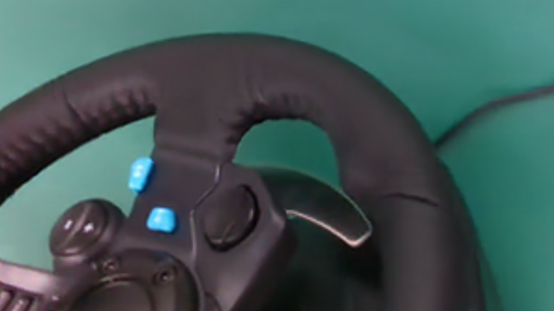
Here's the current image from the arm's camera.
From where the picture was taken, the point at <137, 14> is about 18.3 in away.
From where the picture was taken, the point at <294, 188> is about 12.7 in away.
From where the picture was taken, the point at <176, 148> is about 13.2 in away.
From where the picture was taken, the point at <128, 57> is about 14.3 in away.
